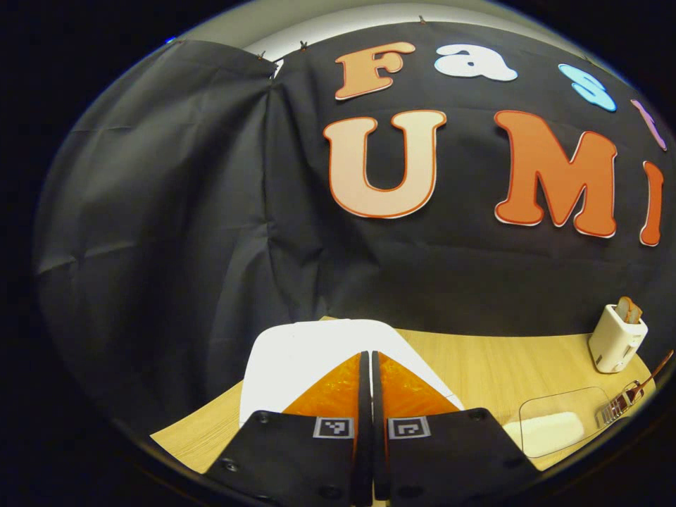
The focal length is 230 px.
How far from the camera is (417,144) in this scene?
0.452m

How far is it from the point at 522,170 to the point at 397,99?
0.377 m

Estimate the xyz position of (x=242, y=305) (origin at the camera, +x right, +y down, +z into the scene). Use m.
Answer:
(-0.324, 0.192, 0.691)

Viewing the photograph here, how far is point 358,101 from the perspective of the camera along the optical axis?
51.8cm

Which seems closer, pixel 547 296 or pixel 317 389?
pixel 317 389

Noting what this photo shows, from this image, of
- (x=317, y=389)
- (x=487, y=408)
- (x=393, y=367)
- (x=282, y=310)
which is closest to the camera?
(x=317, y=389)

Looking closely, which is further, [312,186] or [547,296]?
[312,186]

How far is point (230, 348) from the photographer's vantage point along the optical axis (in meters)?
0.650

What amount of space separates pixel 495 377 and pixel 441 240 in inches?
16.39

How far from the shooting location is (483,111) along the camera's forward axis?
338mm

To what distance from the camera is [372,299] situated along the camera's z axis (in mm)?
664

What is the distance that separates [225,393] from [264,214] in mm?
646

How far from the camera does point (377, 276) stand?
620 mm

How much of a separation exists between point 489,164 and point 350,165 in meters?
0.357

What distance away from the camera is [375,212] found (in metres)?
0.557

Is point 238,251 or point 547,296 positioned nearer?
point 547,296

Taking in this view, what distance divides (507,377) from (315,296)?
0.666 metres

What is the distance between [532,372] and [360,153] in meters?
0.799

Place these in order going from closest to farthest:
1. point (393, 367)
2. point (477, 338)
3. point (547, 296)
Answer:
1. point (393, 367)
2. point (547, 296)
3. point (477, 338)

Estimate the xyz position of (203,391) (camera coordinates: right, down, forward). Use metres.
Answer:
(-0.503, 0.543, 0.546)

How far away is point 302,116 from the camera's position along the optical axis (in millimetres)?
654

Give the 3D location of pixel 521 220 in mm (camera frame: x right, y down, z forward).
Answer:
(392, -86, 363)

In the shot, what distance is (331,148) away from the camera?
59.3cm
